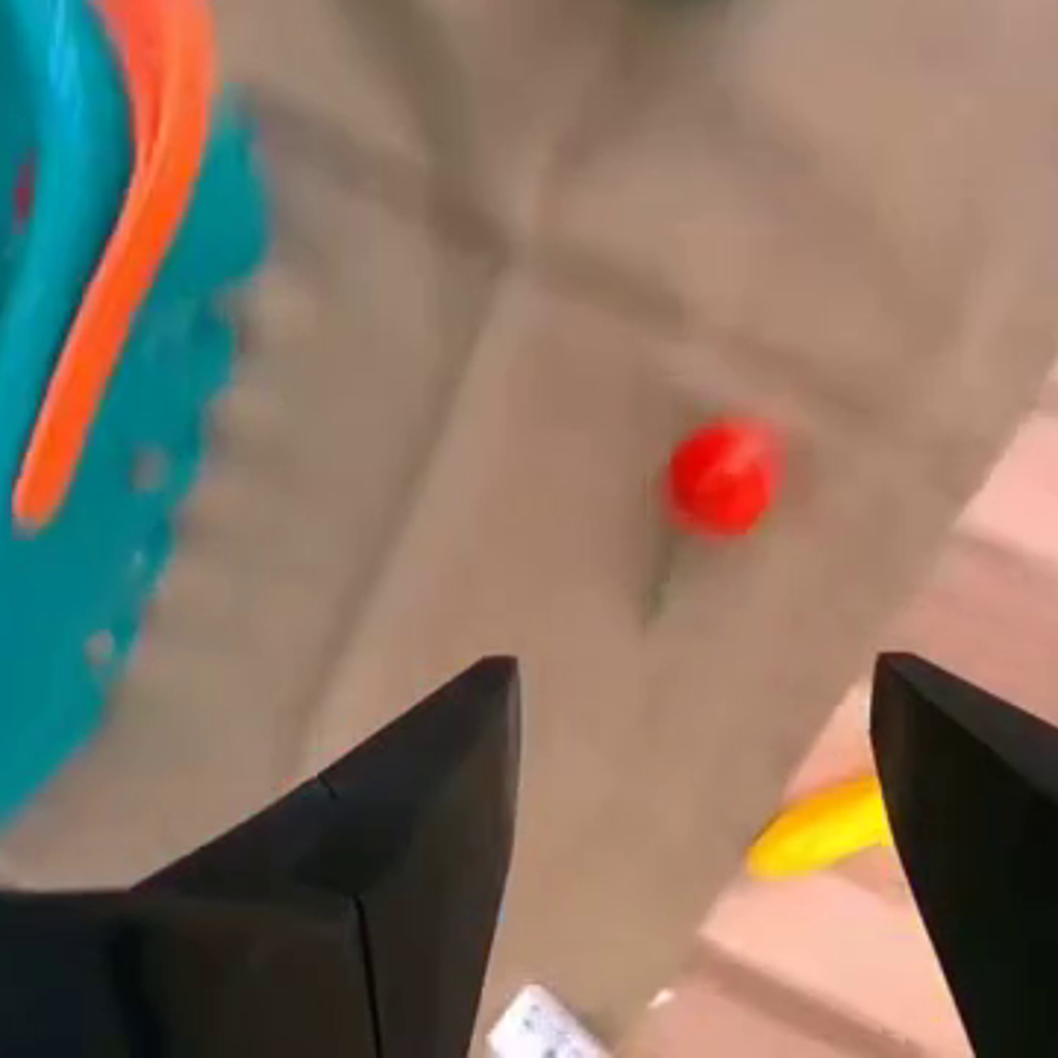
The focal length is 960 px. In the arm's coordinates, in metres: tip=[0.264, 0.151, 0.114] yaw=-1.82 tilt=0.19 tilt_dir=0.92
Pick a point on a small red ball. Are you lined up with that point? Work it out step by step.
Small red ball: at (727, 459)
Going straight down, the gripper lands at: (747, 483)
Gap right in the image: about -0.004 m
Gap up in the image: about 0.004 m
Image right, in the arm's axes = (cos(yaw), sin(yaw)) = (cos(-1.82), sin(-1.82)) = (-0.247, -0.969)
Image up, in the arm's axes = (-sin(yaw), cos(yaw)) = (0.969, -0.247)
Move = gap right * image right + gap up * image up = -0.004 * (-0.247, -0.969) + 0.004 * (0.969, -0.247) = (0.005, 0.003) m
Target = tip + move = (0.264, 0.151) + (0.005, 0.003) = (0.269, 0.154) m
Distance to move = sqrt(0.005^2 + 0.003^2) = 0.006 m
Lined up (within 0.02 m)? 0.006 < 0.02, so yes
